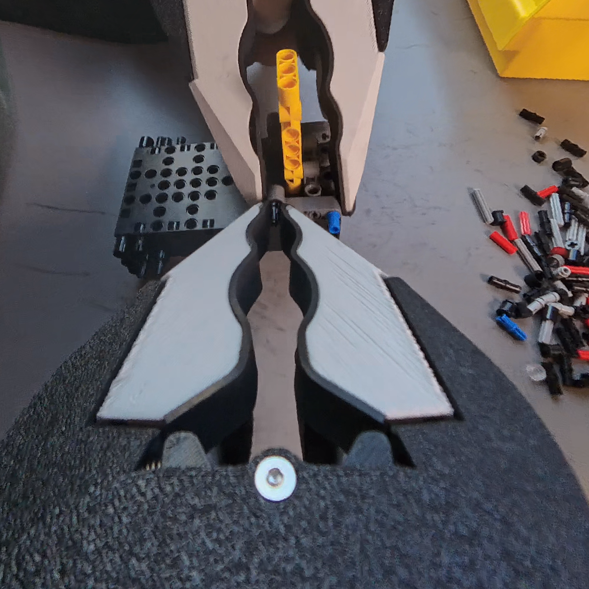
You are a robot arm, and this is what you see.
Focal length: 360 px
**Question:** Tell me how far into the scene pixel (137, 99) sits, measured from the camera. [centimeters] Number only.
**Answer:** 21.9

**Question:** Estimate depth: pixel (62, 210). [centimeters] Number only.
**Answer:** 19.1

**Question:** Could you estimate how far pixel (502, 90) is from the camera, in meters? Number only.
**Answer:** 0.262

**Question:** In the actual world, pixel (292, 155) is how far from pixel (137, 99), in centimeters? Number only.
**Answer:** 14.9

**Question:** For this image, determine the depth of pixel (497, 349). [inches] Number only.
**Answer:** 7.9

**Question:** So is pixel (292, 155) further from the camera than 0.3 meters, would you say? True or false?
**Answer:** False

